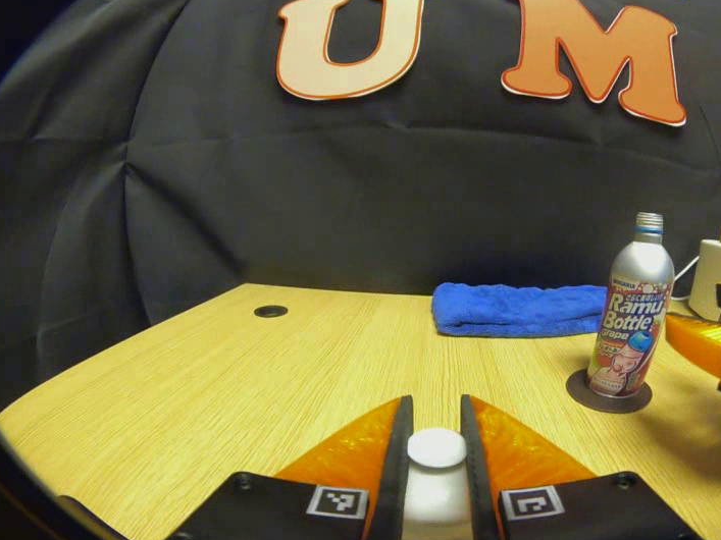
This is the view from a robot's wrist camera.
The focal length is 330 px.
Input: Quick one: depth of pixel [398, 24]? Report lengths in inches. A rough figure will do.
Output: 18 inches
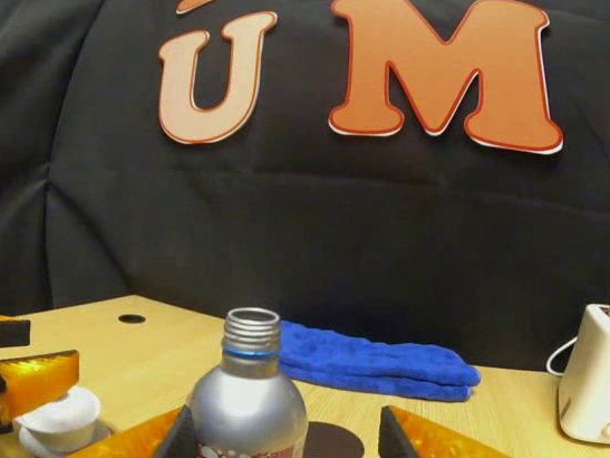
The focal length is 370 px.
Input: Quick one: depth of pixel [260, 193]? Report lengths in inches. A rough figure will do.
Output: 23 inches
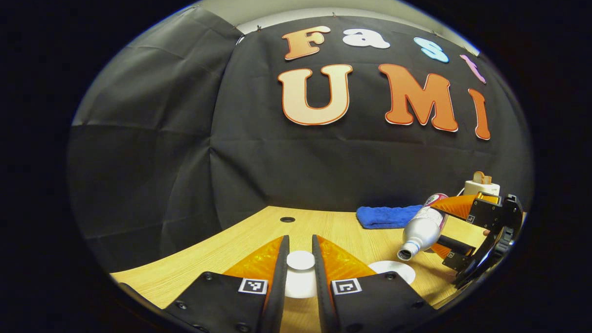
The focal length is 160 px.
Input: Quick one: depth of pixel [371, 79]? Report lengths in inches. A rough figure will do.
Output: 20 inches
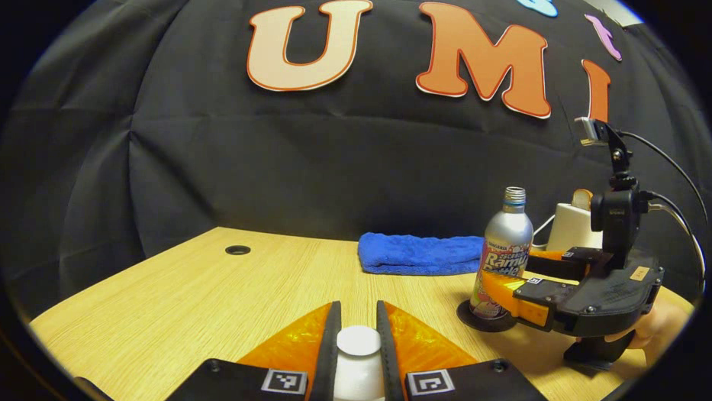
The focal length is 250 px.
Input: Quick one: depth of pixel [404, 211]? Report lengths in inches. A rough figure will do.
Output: 24 inches
